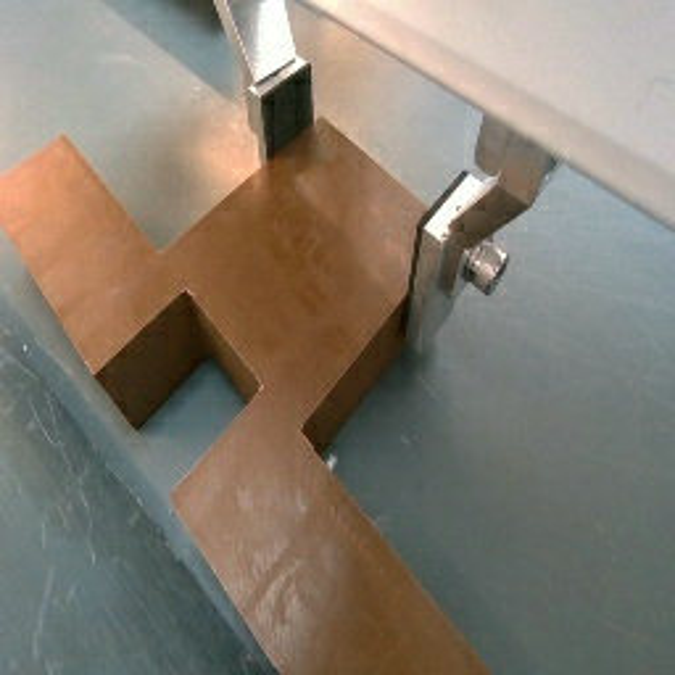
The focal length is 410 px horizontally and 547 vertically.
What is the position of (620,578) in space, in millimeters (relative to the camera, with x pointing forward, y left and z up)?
(123, -88, -55)

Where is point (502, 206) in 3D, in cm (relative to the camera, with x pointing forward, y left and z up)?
(9.9, -4.2, 2.4)

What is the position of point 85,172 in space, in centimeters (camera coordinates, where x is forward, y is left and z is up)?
(15.2, 9.1, 4.6)

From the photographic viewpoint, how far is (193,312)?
138 millimetres

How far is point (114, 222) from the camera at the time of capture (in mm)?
143

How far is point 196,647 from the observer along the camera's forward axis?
101 mm

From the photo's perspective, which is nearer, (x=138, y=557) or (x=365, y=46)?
(x=138, y=557)

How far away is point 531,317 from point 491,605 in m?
0.081

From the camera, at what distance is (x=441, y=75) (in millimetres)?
73

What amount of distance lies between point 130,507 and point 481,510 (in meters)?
0.106

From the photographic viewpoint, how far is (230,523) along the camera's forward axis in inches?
4.05

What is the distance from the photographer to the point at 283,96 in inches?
5.85

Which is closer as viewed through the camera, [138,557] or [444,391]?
[138,557]

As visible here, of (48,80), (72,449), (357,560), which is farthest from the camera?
(48,80)

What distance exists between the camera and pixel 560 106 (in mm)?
61

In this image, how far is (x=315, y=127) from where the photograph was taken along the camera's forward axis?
162mm

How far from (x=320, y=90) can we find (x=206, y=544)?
172 mm

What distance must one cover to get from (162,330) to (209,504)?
0.163 feet

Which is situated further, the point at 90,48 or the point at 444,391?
the point at 90,48

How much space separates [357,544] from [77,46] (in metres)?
0.241

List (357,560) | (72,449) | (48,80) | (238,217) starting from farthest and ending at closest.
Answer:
1. (48,80)
2. (238,217)
3. (72,449)
4. (357,560)

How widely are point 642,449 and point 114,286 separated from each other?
18.1cm

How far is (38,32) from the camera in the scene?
0.727 ft
